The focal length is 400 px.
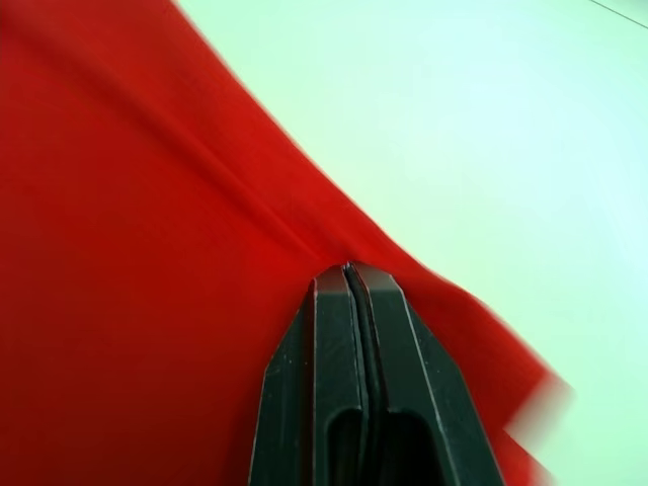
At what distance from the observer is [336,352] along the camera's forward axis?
0.061 metres

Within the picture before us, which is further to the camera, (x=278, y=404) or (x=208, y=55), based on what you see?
(x=208, y=55)

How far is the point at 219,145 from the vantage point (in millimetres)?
103

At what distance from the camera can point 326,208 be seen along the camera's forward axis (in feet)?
0.346

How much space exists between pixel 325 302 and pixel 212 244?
38mm

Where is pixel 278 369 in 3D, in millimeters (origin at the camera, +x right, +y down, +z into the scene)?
(-7, 21, 63)

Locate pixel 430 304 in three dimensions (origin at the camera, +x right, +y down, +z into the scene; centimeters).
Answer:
(2.5, 1.5, 9.4)

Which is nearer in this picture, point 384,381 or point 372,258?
point 384,381

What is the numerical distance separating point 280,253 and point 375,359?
0.044 metres

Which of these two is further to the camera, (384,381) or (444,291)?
(444,291)

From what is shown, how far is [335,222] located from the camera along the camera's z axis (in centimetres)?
10.4

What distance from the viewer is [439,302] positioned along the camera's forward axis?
9.4cm

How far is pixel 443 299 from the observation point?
94mm

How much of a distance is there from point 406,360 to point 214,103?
8.6 cm

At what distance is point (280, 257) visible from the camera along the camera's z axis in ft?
0.323

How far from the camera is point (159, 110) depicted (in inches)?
4.09

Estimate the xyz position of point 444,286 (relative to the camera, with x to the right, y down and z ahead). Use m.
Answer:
(0.030, 0.012, 0.100)

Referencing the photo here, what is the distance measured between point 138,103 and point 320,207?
55mm

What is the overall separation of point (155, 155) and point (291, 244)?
41 mm

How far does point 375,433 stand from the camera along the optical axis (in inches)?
2.21

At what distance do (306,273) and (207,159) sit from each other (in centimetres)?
3.8
